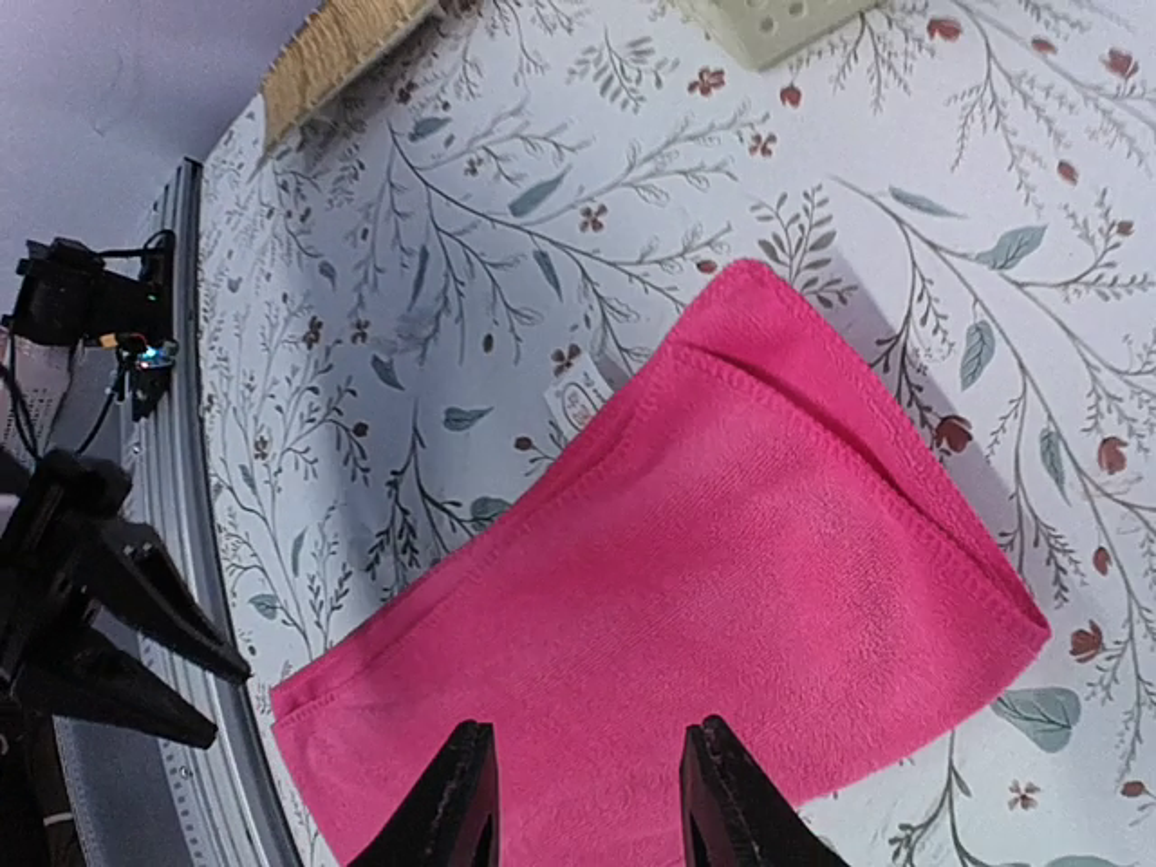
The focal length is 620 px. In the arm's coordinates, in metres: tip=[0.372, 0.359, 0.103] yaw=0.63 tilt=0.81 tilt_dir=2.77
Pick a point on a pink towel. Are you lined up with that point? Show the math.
Pink towel: pixel (748, 550)
Going straight down, the gripper lands at: (740, 658)
Gap right in the picture ≈ 0.004 m
Gap up in the picture ≈ 0.033 m
Picture right, in the arm's axes = (cos(yaw), sin(yaw)) = (cos(0.63), sin(0.63)) = (0.808, 0.589)
Picture up, in the arm's axes = (-sin(yaw), cos(yaw)) = (-0.589, 0.808)
Move = gap right × picture right + gap up × picture up = 0.004 × (0.808, 0.589) + 0.033 × (-0.589, 0.808) = (-0.016, 0.029) m
Goal = tip + move = (0.372, 0.359) + (-0.016, 0.029) = (0.356, 0.388) m
Length of the move = √((-0.016)² + 0.029²) = 0.033 m
Lined up (within 0.02 m)? 0.033 ≥ 0.02, so no
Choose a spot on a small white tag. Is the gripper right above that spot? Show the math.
Small white tag: pixel (580, 392)
Going straight down, the gripper lands at: (740, 658)
Gap right in the picture ≈ -0.060 m
Gap up in the picture ≈ 0.094 m
Picture right, in the arm's axes = (cos(yaw), sin(yaw)) = (cos(0.63), sin(0.63)) = (0.808, 0.589)
Picture up, in the arm's axes = (-sin(yaw), cos(yaw)) = (-0.589, 0.808)
Move = gap right × picture right + gap up × picture up = -0.060 × (0.808, 0.589) + 0.094 × (-0.589, 0.808) = (-0.104, 0.041) m
Goal = tip + move = (0.372, 0.359) + (-0.104, 0.041) = (0.268, 0.400) m
Length of the move = √((-0.104)² + 0.041²) = 0.112 m
Lined up (within 0.02 m)? 0.112 ≥ 0.02, so no
